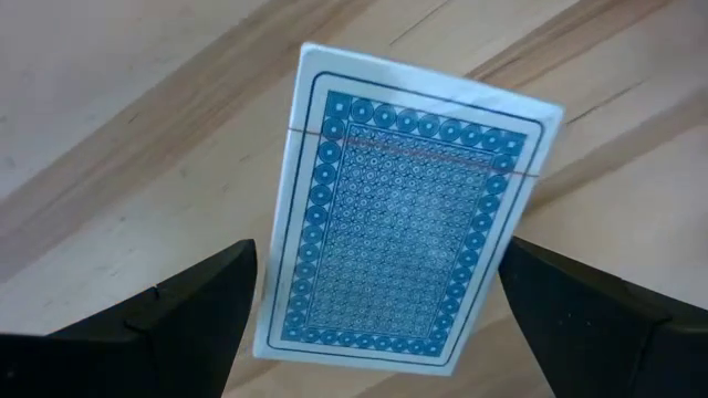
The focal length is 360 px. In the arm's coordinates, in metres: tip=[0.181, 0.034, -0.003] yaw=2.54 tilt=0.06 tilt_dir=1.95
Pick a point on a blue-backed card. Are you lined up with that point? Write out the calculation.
Blue-backed card: at (404, 210)
Where the gripper would land: (387, 259)
Gap right in the picture ≈ 0.002 m
Gap up in the picture ≈ 0.020 m
Picture right, in the arm's axes = (cos(yaw), sin(yaw)) = (cos(2.54), sin(2.54)) = (-0.824, 0.566)
Picture up, in the arm's axes = (-sin(yaw), cos(yaw)) = (-0.566, -0.824)
Move = gap right * picture right + gap up * picture up = 0.002 * (-0.824, 0.566) + 0.020 * (-0.566, -0.824) = (-0.013, -0.015) m
Goal = tip + move = (0.181, 0.034) + (-0.013, -0.015) = (0.168, 0.019) m
Length of the move = sqrt((-0.013)^2 + (-0.015)^2) = 0.01985 m
Lined up (within 0.02 m)? 0.01985 < 0.02, so yes
